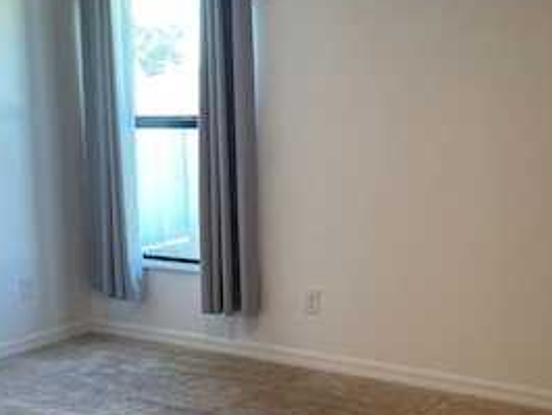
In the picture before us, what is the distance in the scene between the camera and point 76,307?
17.4 feet

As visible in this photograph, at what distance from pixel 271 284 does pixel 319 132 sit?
808mm

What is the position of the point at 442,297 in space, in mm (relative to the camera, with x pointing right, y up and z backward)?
(740, -401, -4182)

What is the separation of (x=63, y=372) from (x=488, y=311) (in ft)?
6.73

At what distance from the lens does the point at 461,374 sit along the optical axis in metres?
4.16

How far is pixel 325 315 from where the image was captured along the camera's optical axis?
14.9 feet

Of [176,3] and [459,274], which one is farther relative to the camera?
[176,3]

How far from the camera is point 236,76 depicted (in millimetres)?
4519

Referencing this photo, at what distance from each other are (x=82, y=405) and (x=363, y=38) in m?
2.07

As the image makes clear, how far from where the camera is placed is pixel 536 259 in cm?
394

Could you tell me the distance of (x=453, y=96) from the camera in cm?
409

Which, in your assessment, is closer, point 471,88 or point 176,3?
point 471,88

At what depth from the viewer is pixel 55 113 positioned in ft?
16.8

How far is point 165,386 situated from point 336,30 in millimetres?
1825

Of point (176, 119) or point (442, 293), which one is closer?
point (442, 293)

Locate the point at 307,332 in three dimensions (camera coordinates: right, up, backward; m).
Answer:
(0.15, -0.62, -4.60)

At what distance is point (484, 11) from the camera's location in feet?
13.1

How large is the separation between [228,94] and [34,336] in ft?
5.62

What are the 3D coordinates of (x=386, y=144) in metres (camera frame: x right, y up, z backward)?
(0.50, 0.28, -4.28)

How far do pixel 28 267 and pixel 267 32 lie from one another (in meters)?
1.79

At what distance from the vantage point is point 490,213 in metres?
4.03
